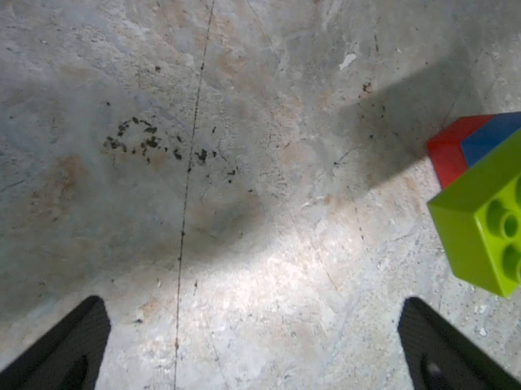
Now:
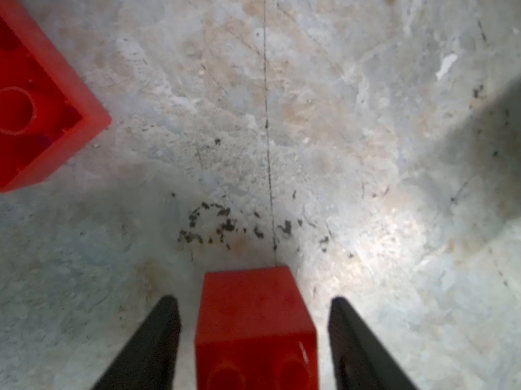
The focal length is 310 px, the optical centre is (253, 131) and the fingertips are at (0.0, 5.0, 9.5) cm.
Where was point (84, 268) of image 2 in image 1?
[6, 150]
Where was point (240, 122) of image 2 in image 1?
[181, 59]
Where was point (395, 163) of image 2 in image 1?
[298, 124]
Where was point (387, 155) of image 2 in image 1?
[292, 117]
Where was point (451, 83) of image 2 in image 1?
[349, 75]
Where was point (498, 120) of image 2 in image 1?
[377, 112]
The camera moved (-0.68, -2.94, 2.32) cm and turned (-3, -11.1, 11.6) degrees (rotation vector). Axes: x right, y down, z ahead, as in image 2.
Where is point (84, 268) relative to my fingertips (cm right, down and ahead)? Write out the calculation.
Same point in image 1: (6, 150)
Lens distortion: small
Without the rotation = (6, 150) rotated by (3, 11.1, -11.6) degrees = (99, 170)
Disparity in y = 170 - 268 = -98 px
Pixels from centre = 170 - 131 = 39 px
Depth = (focal length × move down - pixels from centre × move ahead) / disparity = (310 × (-2.94) - 39 × 2.32) / (-98) = (-911.4 - 90.48) / (-98) = -1001.88 / (-98) = 10.2 cm
Right of the camera ≈ -5.5 cm
Down from the camera ≈ 4.2 cm
From the fingertips = (right, down, depth) - fingertips = (-5.5, 4.2, 10.2) - (0.0, 5.0, 9.5) = (-5.5, -0.8, 0.7) cm
If I closed now, would that point be between the fingertips? no
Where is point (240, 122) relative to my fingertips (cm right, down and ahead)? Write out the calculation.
Same point in image 1: (181, 59)
Lens distortion: small
Without the rotation = (181, 59) rotated by (3, 11.1, -11.6) degrees = (227, 54)
Disparity in y = 54 - 122 = -68 px
Pixels from centre = 54 - 131 = -77 px
Depth = (focal length × move down - pixels from centre × move ahead) / disparity = (310 × (-2.94) - (-77) × 2.32) / (-68) = (-911.4 - (-178.64)) / (-68) = -732.76 / (-68) = 10.8 cm
Right of the camera = (x - centre x) × depth / focal length = (240 - 253) × 10.8 / 310 = -0.5 cm
Down from the camera = (y - centre y) × depth / focal length = (122 - 131) × 10.8 / 310 = -0.3 cm
From the fingertips = (right, down, depth) - fingertips = (-0.5, -0.3, 10.8) - (0.0, 5.0, 9.5) = (-0.5, -5.3, 1.3) cm
If I closed now, would that point be between the fingertips? no
